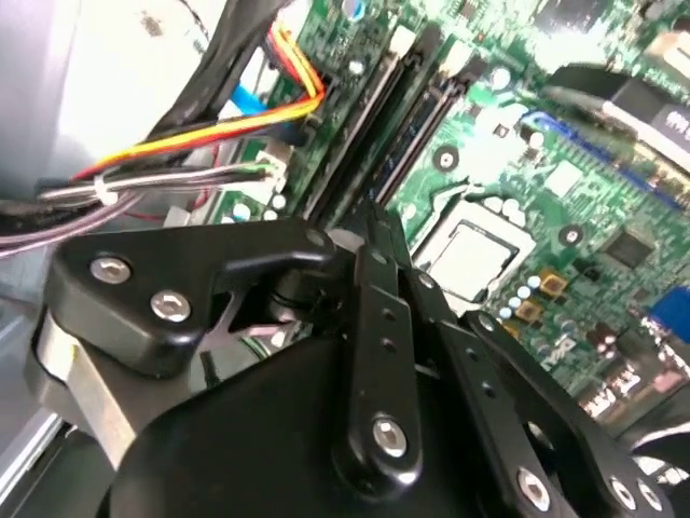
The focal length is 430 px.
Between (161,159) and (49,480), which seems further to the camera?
(49,480)

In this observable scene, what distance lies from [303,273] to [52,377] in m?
0.058

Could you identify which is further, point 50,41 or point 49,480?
point 49,480

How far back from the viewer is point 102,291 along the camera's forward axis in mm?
70

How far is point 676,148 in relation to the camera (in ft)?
0.381

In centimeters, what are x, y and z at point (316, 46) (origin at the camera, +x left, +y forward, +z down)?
(1.1, 17.1, -8.4)

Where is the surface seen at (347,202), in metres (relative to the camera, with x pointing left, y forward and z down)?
(-0.002, 0.197, -0.024)

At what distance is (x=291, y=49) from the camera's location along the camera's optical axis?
0.442ft

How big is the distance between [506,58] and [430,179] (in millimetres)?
57

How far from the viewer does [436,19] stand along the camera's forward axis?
16.5 cm

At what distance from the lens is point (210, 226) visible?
0.330 ft

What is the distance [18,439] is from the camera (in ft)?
0.571

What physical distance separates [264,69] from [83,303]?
0.141 meters

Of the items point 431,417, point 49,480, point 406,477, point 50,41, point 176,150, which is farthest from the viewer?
point 49,480

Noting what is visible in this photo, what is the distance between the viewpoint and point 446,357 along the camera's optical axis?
94 mm

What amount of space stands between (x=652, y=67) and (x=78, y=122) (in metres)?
0.257

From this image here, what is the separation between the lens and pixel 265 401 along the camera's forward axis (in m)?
0.069

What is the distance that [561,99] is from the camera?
0.479 ft

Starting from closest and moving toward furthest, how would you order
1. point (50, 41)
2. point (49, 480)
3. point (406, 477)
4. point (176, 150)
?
point (406, 477), point (176, 150), point (50, 41), point (49, 480)

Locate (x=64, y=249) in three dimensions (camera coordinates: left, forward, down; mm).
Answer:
(48, 73, -1)

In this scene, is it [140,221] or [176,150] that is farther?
[140,221]

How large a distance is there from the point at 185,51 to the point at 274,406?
120 millimetres

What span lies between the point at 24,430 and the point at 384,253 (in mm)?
171
